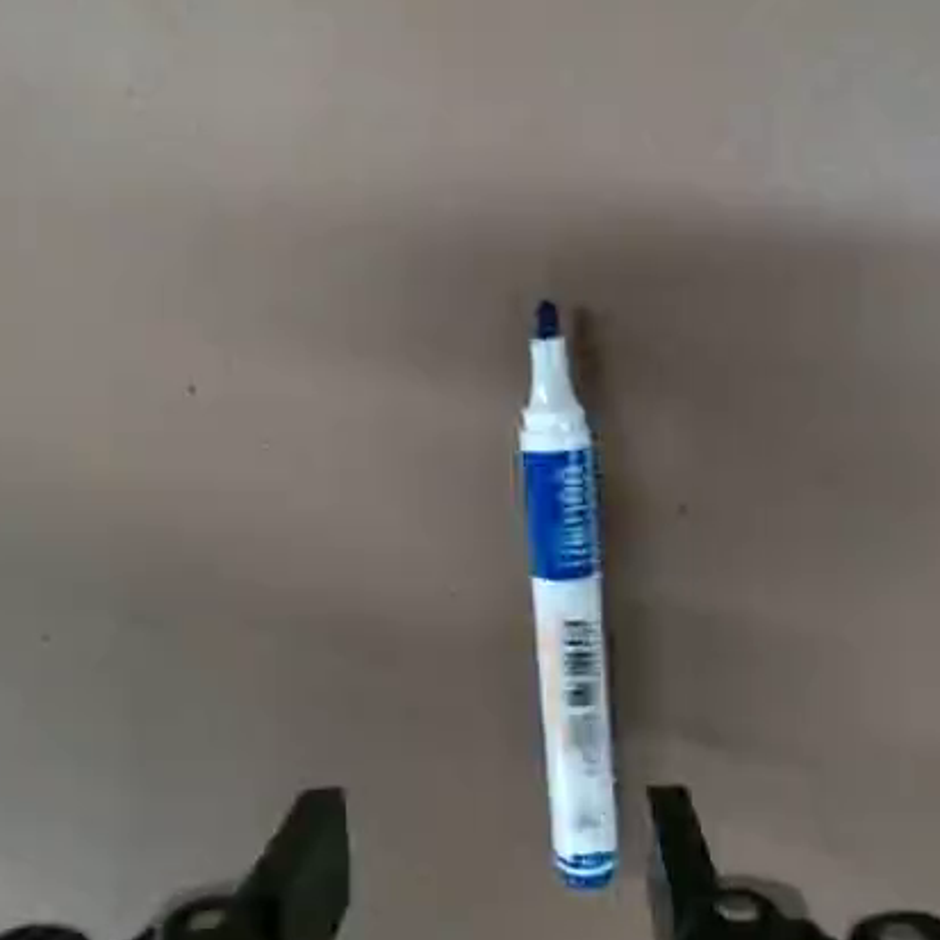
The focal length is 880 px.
| the marker left/right of gripper | right |
| Aim at the marker image vertical direction | up |
